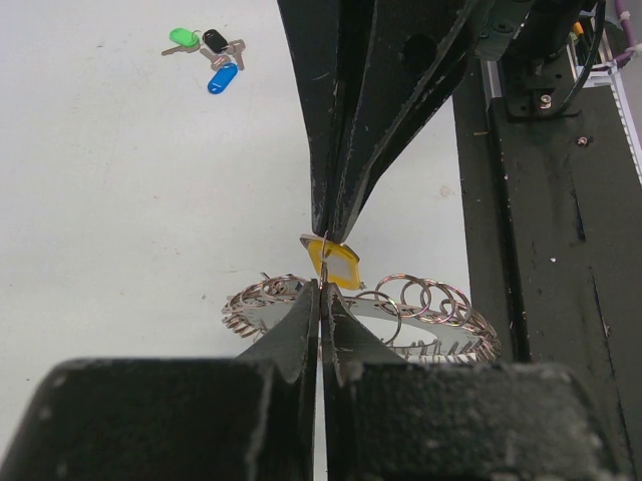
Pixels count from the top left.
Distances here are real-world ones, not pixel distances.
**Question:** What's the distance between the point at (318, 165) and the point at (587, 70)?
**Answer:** Approximately 38.6 cm.

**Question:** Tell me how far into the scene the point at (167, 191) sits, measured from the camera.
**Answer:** Approximately 43.2 cm.

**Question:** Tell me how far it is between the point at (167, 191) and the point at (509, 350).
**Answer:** Approximately 37.6 cm.

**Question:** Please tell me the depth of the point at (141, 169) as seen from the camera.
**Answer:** Approximately 44.8 cm.

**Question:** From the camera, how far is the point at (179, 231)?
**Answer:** Approximately 41.0 cm.

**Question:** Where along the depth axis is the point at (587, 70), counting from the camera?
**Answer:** Approximately 37.8 cm.

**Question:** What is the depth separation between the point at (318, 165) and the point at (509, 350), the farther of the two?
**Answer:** Approximately 20.2 cm.

